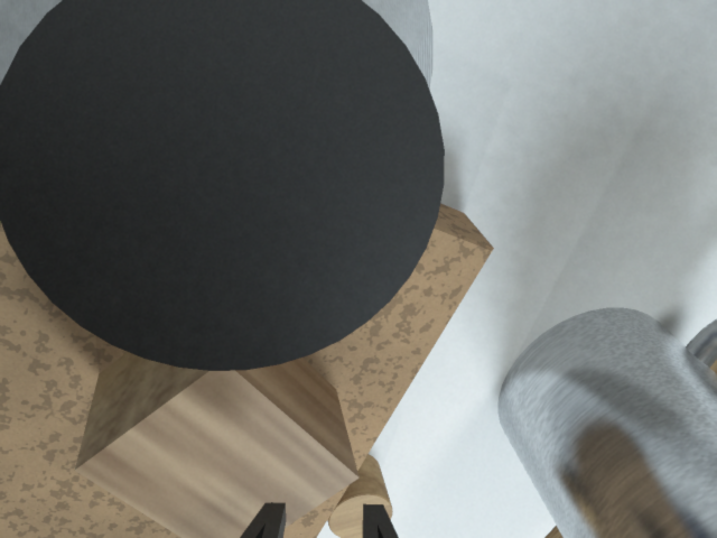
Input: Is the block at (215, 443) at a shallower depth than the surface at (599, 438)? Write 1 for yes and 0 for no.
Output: 1
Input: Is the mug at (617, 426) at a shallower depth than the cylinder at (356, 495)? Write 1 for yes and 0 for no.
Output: 1
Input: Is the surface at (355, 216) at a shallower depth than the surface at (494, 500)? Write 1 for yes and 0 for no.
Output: 1
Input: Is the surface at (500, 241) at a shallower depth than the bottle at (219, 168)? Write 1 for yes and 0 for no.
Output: 0
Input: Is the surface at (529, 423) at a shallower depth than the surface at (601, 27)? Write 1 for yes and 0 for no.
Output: 0
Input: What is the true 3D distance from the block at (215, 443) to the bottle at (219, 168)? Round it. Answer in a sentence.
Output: The block at (215, 443) and the bottle at (219, 168) sit about 0.12m from each other.
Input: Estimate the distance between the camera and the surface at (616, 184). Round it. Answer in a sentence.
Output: The distance from the camera to the surface at (616, 184) is 0.21m.
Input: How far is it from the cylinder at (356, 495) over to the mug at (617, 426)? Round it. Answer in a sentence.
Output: As the crow flies, the cylinder at (356, 495) to the mug at (617, 426) is 0.09m.
